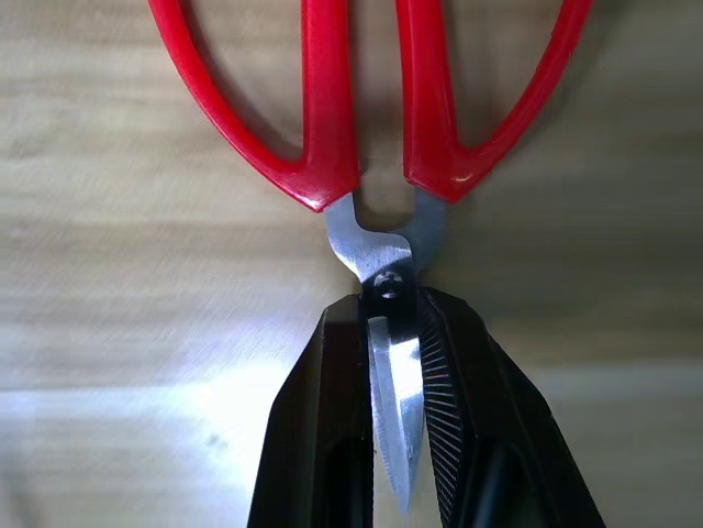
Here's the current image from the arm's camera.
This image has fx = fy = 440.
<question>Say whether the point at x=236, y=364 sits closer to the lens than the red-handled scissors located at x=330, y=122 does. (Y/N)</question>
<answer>N</answer>
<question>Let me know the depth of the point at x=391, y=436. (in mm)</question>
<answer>104 millimetres</answer>
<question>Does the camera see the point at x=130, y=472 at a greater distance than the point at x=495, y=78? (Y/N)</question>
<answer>Y</answer>
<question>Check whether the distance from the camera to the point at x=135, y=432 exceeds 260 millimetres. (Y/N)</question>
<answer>N</answer>
